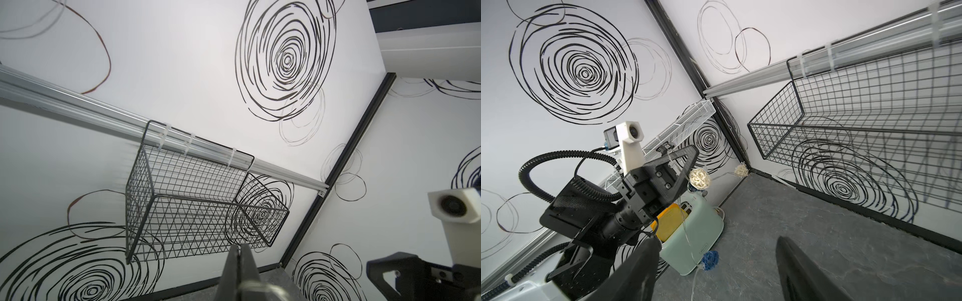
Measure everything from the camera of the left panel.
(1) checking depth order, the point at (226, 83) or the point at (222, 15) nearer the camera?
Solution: The point at (222, 15).
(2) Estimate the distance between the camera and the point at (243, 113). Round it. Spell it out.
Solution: Sixteen inches.
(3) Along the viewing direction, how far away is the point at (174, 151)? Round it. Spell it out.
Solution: Thirteen inches.
